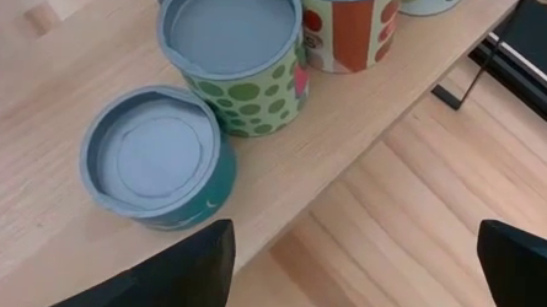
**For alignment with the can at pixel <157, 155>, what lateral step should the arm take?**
Relative to the jaws, the side-to-side position of the can at pixel <157, 155> is 88 mm left.

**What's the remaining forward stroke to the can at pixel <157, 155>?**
In the gripper's forward direction, the gap from the tips to the can at pixel <157, 155> measures 80 mm.

